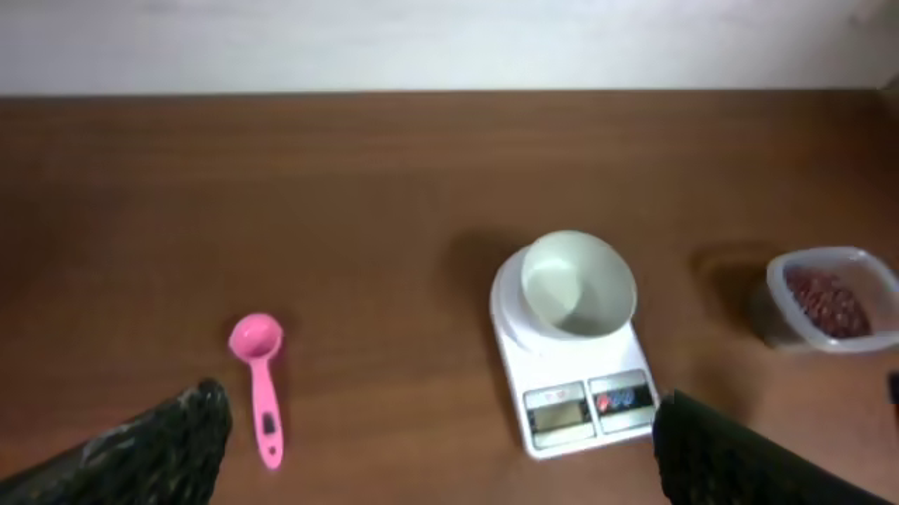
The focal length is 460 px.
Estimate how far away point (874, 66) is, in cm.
81.0
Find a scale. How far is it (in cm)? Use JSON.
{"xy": [585, 397], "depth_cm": 46.6}
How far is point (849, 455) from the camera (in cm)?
50.0
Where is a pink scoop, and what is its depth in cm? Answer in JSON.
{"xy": [254, 342], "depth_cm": 45.7}
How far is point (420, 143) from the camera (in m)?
0.637
